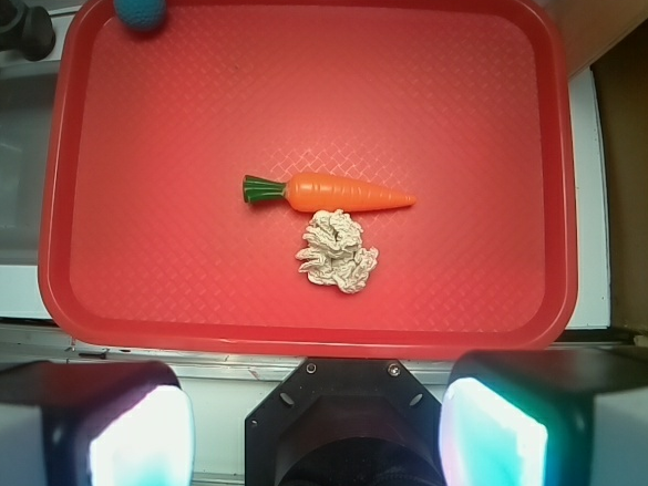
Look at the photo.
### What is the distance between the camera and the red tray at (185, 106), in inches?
11.4 inches.

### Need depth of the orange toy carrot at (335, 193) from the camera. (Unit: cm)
26.8 centimeters.

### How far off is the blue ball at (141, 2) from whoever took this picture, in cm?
27.6 centimeters.

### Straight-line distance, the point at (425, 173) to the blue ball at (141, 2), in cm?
26.6 centimeters.

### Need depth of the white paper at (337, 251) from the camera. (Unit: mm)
254 millimeters.

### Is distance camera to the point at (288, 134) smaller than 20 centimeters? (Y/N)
N.

